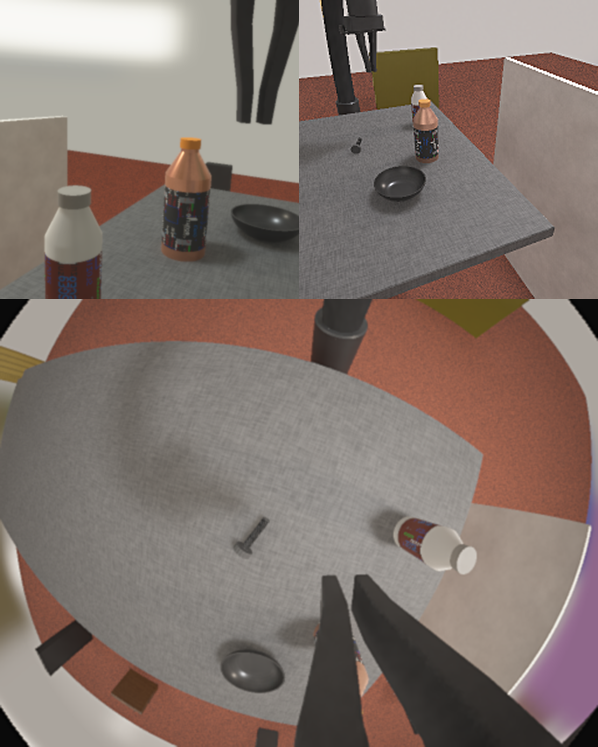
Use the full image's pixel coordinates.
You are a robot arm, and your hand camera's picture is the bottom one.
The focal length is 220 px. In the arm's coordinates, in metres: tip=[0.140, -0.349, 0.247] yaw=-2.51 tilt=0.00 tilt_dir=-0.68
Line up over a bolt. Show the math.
Bolt: at (244, 547)
Spot straight below the gripper: (314, 523)
Error right in the image ~ -0.099 m
Error up in the image ~ -0.033 m
Image right, in the arm's axes = (cos(yaw), sin(yaw)) = (cos(-2.51), sin(-2.51)) = (-0.807, -0.590)
Image up, in the arm's axes = (-sin(yaw), cos(yaw)) = (0.590, -0.807)
Move = error right * image right + error up * image up = -0.099 * (-0.807, -0.590) + (-0.033) * (0.590, -0.807) = (0.060, 0.085) m
New position = tip + move = (0.140, -0.349) + (0.060, 0.085) = (0.200, -0.264) m
Distance to move = sqrt(0.060**2 + 0.085**2) = 0.104 m
Lined up before moving (within 0.02 m)? 0.104 >= 0.02, so no
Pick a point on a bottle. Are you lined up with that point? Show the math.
Bottle: at (435, 545)
Spot straight below the gripper: (314, 523)
Error right in the image ~ 0.130 m
Error up in the image ~ -0.007 m
Image right, in the arm's axes = (cos(yaw), sin(yaw)) = (cos(-2.51), sin(-2.51)) = (-0.807, -0.590)
Image up, in the arm's axes = (-sin(yaw), cos(yaw)) = (0.590, -0.807)
Move = error right * image right + error up * image up = 0.130 * (-0.807, -0.590) + (-0.007) * (0.590, -0.807) = (-0.109, -0.071) m
New position = tip + move = (0.140, -0.349) + (-0.109, -0.071) = (0.031, -0.420) m
Distance to move = sqrt((-0.109)**2 + (-0.071)**2) = 0.130 m
Lined up (within 0.02 m)? 0.130 >= 0.02, so no
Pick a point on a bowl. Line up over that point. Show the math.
Bowl: at (252, 671)
Spot straight below the gripper: (314, 523)
Error right in the image ~ -0.112 m
Error up in the image ~ -0.302 m
Image right, in the arm's axes = (cos(yaw), sin(yaw)) = (cos(-2.51), sin(-2.51)) = (-0.807, -0.590)
Image up, in the arm's axes = (-sin(yaw), cos(yaw)) = (0.590, -0.807)
Move = error right * image right + error up * image up = -0.112 * (-0.807, -0.590) + (-0.302) * (0.590, -0.807) = (-0.088, 0.310) m
New position = tip + move = (0.140, -0.349) + (-0.088, 0.310) = (0.052, -0.039) m
Distance to move = sqrt((-0.088)**2 + 0.310**2) = 0.322 m
Lined up before moving (within 0.02 m)? 0.322 >= 0.02, so no
